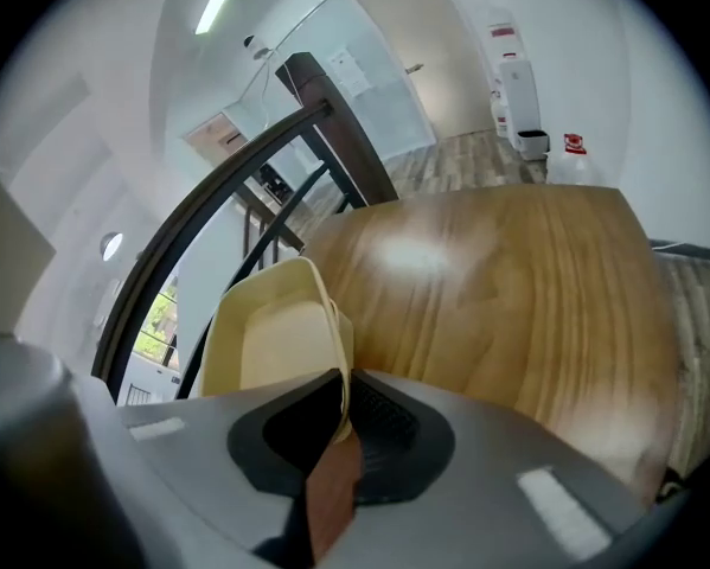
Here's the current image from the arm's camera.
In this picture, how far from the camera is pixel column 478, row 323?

Close to 15.1 centimetres.

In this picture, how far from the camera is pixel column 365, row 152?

Close to 81.8 centimetres.

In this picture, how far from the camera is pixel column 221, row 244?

Close to 153.3 centimetres.

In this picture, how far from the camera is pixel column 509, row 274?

Close to 15.4 centimetres.

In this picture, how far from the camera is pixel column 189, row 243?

Close to 34.0 centimetres.

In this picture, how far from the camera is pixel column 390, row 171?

Close to 217.0 centimetres.

